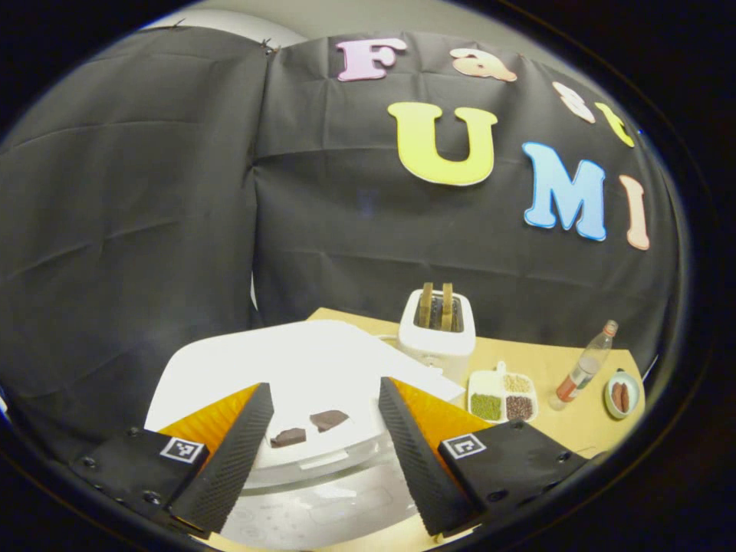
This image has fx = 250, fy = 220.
What's the depth of the point at (276, 101) in this frame? Round it. Write numbers in words.
Answer: sixty-eight centimetres
Is the gap between the camera and the point at (264, 174) smaller than 53 centimetres?
Answer: no
I want to know how far the point at (435, 344) is from the camera. Round it. Write numbers in words.
Answer: thirty-seven centimetres
What is the depth value of the point at (504, 410)? Round it. Write numbers in words.
Answer: thirty-six centimetres
What's the length of the vector from the point at (435, 344) to the point at (504, 410)? Round it. Write numbers in words.
Answer: twenty-five centimetres
Tell me whether the point at (395, 404) is closer to the camera than the point at (522, 261).
Answer: yes
How far is the point at (264, 174) to the point at (276, 101)? Round it. Write numbers in words.
Answer: thirty-seven centimetres
How far from the camera would you say the point at (407, 311) is? Round it. Write numbers in words.
Answer: forty-seven centimetres
